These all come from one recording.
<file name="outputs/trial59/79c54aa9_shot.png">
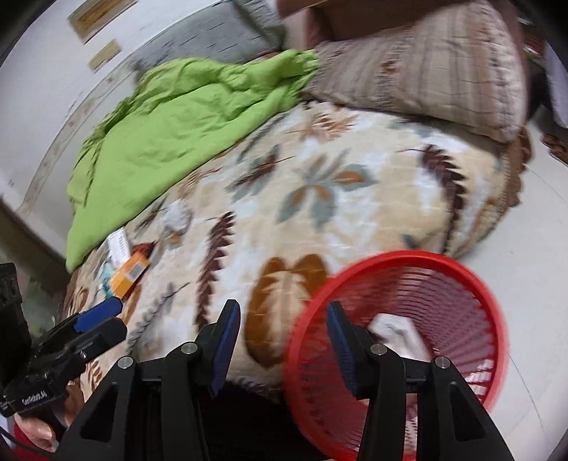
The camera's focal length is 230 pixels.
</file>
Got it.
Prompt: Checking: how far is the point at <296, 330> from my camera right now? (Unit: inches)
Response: 7.7 inches

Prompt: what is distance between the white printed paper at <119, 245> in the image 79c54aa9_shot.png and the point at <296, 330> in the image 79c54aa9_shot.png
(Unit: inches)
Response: 18.3 inches

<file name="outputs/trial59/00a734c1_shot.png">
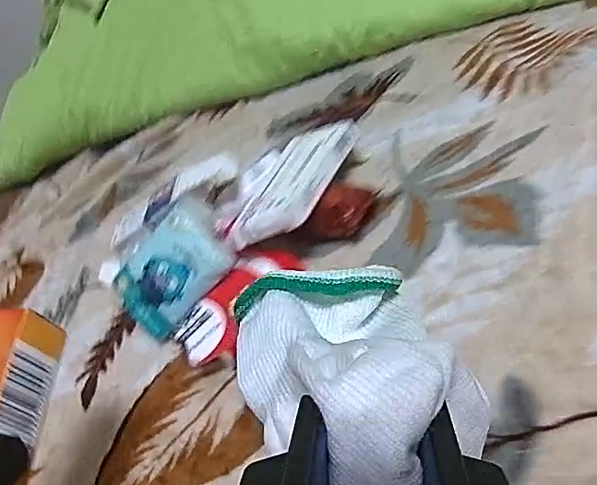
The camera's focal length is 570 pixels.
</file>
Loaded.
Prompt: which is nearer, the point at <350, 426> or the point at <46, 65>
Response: the point at <350, 426>

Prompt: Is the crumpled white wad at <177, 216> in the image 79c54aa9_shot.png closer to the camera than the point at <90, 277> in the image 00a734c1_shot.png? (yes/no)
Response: yes

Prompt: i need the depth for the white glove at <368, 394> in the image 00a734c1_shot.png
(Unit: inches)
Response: 4.3 inches

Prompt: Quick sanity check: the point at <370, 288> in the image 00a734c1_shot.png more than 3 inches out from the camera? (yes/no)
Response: yes

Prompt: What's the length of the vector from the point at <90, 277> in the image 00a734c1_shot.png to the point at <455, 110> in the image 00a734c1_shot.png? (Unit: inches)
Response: 12.9 inches

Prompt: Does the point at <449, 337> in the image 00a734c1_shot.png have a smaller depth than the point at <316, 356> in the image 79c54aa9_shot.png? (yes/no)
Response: no

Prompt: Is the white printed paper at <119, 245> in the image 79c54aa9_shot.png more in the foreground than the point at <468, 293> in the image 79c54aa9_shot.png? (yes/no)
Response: no

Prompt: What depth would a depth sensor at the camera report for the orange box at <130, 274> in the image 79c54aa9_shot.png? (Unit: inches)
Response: 14.5 inches

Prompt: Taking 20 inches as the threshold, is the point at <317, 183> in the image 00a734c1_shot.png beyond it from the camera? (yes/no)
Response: no

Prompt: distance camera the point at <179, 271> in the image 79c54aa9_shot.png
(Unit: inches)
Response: 13.4 inches

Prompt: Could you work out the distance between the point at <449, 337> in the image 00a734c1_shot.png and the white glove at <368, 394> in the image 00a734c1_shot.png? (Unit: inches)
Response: 6.2 inches

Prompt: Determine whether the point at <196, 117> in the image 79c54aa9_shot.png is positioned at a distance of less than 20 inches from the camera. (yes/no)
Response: no

